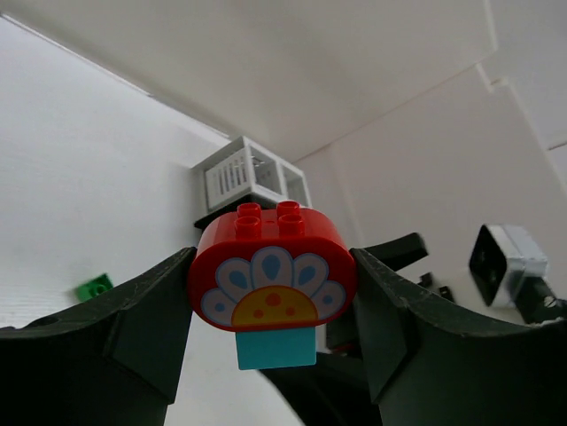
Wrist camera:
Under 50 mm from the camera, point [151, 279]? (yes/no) no
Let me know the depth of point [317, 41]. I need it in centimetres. I'd say 61.9 cm.
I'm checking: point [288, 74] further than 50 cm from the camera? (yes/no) yes
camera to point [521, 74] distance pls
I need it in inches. I'd say 35.2 in.
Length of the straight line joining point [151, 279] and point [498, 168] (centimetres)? I'd say 76.6 cm.
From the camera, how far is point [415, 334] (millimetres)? I'd estimate 73 mm.
